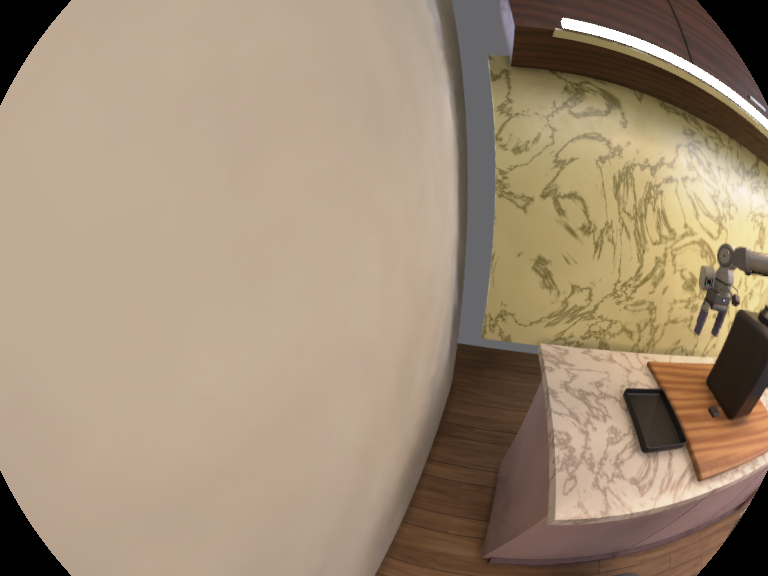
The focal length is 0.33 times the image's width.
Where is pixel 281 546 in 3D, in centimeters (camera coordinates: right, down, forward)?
(-10.8, 27.2, 15.4)

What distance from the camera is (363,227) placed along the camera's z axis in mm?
264

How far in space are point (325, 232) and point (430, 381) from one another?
0.753 metres

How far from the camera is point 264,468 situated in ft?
0.492

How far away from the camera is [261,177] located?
13.3cm

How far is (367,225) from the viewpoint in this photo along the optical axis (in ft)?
0.890

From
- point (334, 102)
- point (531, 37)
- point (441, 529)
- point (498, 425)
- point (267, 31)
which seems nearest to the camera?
point (267, 31)

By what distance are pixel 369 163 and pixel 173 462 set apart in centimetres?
30.5

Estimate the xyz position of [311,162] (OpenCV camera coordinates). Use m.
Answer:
(-0.055, -0.095, 0.172)

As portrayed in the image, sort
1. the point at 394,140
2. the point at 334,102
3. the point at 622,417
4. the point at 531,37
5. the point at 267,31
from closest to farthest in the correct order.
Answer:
the point at 267,31 → the point at 334,102 → the point at 394,140 → the point at 531,37 → the point at 622,417

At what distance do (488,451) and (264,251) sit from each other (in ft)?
5.636

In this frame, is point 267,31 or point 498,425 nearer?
point 267,31

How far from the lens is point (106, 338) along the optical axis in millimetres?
59

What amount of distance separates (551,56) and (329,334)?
3.221ft

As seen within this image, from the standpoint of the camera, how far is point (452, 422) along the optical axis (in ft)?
5.107

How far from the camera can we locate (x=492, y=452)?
1278 mm

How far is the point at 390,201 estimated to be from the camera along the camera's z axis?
1.057 ft

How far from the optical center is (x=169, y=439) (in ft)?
0.274

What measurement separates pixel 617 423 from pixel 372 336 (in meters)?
0.791

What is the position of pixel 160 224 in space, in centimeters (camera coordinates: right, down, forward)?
(-10.0, -2.8, 8.1)

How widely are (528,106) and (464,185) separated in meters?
0.568

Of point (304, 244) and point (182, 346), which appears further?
point (304, 244)

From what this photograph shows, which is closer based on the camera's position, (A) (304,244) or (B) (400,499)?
(A) (304,244)
